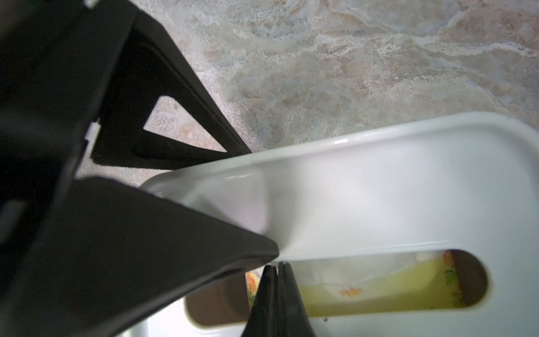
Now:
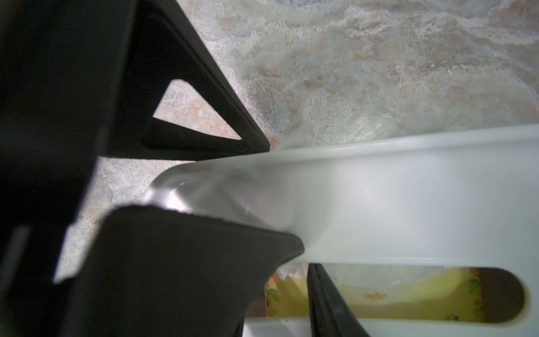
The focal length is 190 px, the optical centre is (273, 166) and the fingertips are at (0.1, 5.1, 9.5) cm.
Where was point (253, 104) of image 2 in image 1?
[238, 123]
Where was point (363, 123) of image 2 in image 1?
[340, 133]
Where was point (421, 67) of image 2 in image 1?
[386, 80]
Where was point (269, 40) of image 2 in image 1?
[250, 67]
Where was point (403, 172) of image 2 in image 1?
[371, 163]
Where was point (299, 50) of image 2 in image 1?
[276, 74]
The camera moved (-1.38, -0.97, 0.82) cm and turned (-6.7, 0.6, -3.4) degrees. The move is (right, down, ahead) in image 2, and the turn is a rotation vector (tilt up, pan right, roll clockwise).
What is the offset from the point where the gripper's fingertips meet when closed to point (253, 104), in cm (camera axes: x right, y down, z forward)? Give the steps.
Same point in image 1: (238, 123)
Lens distortion: small
Without the rotation = (238, 123) rotated by (6.7, -0.6, 3.4) degrees = (238, 97)
Shift in x = 238 - 253 = -15 px
Pixels from centre = 238 - 273 = -35 px
Depth = (focal length * move right - pixels from centre * move ahead) / shift = (190 * (-1.38) - (-35) * 0.82) / (-15) = (-262.2 - (-28.7)) / (-15) = -233.5 / (-15) = 15.6 cm
Right of the camera ≈ -1.6 cm
Down from the camera ≈ -4.7 cm
From the fingertips = (right, down, depth) - fingertips = (-1.6, -4.7, 15.6) - (0.1, 5.1, 9.5) = (-1.7, -9.8, 6.1) cm
Between the fingers? no
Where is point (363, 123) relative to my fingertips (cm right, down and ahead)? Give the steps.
Same point in image 1: (340, 133)
Lens distortion: small
Without the rotation = (340, 133) rotated by (6.7, -0.6, 3.4) degrees = (342, 114)
Shift in x = 342 - 363 = -21 px
Pixels from centre = 342 - 273 = 69 px
Depth = (focal length * move right - pixels from centre * move ahead) / shift = (190 * (-1.38) - 69 * 0.82) / (-21) = (-262.2 - 56.58) / (-21) = -318.78 / (-21) = 15.2 cm
Right of the camera ≈ 7.2 cm
Down from the camera ≈ -3.2 cm
From the fingertips = (right, down, depth) - fingertips = (7.2, -3.2, 15.2) - (0.1, 5.1, 9.5) = (7.1, -8.3, 5.7) cm
Between the fingers? no
